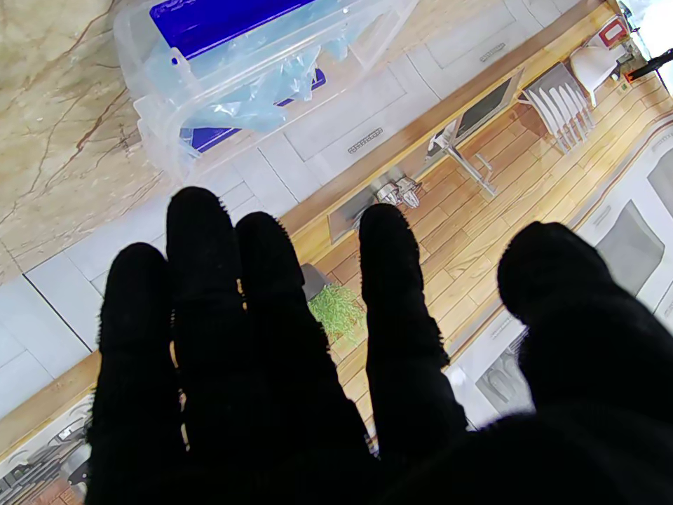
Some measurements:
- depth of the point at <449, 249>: 681 millimeters.
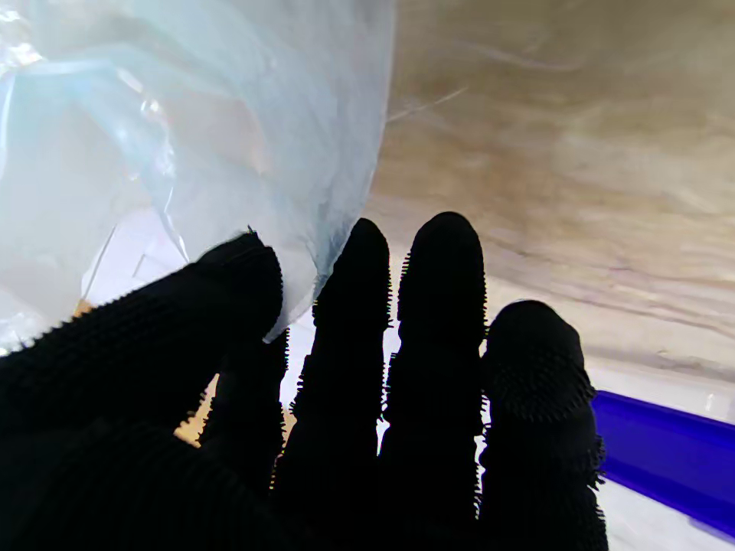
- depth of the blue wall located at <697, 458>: 142 millimeters.
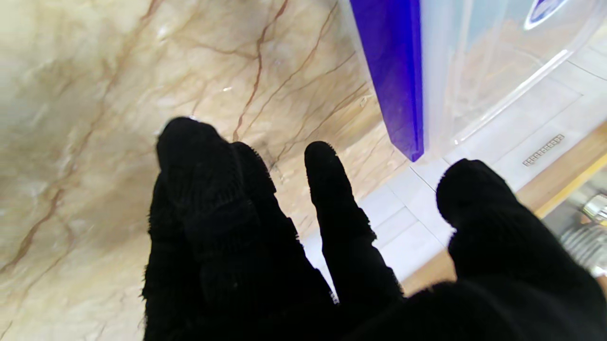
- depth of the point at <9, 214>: 130 millimeters.
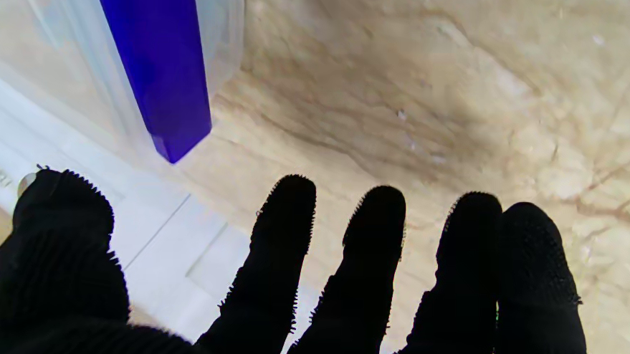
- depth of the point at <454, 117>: 157 millimeters.
